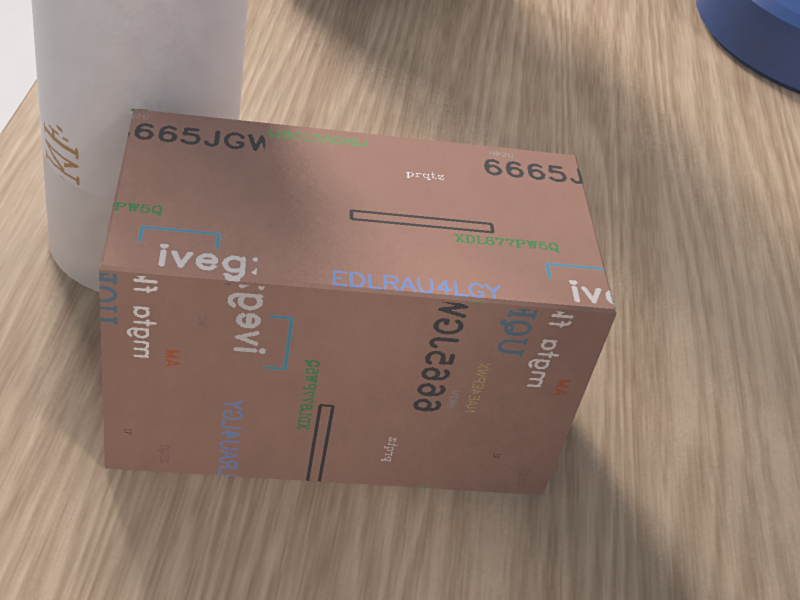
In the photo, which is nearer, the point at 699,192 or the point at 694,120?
the point at 699,192

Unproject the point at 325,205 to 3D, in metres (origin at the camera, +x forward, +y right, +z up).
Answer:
(0.293, -0.019, 0.024)

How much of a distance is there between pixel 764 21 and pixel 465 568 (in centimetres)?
32.3

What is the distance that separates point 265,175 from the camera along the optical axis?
0.298 m

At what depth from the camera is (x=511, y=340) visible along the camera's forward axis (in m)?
0.287

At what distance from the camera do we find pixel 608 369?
0.377 m

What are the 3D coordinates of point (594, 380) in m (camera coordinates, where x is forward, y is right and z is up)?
(0.372, 0.063, -0.026)

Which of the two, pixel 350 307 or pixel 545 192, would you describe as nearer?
pixel 350 307

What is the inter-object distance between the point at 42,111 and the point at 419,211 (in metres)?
0.120

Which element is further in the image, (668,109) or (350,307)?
(668,109)

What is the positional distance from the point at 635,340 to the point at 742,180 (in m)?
0.119

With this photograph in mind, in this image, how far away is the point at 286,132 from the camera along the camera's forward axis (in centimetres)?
31.3

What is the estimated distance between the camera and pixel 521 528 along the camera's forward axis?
1.065 ft

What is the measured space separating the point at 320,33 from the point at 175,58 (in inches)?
7.86

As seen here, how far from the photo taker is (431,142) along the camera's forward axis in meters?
0.321

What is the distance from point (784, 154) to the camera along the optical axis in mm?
489

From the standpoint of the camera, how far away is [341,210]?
0.961 feet
